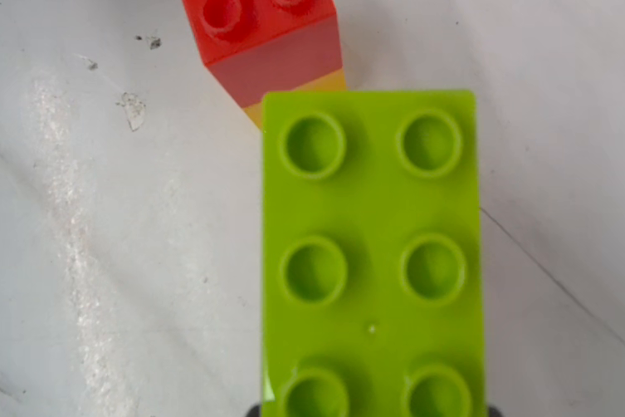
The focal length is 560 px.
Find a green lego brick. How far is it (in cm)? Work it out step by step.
Location: (375, 410)
Endpoints: (263, 340), (483, 339)
Size in pixels = sqrt((483 - 263)^2 + (340 - 339)^2) = 220 px
Physical size ≈ 3.0 cm
Distance from the camera = focal length * physical size / size in pixels = 560 * 3.0 / 220 = 7.6 cm
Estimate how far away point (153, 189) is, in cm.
19.4
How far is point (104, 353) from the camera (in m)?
0.18
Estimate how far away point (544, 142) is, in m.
0.20
